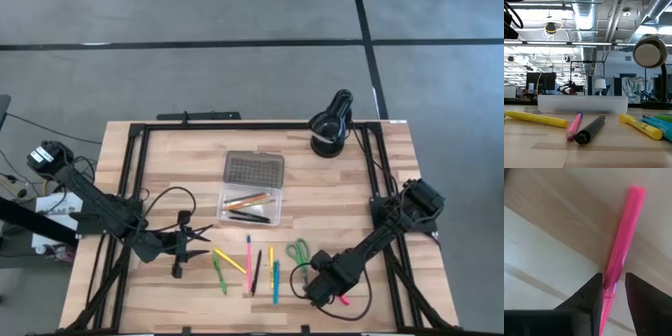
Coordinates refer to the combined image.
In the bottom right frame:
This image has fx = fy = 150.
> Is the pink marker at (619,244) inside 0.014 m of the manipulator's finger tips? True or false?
false
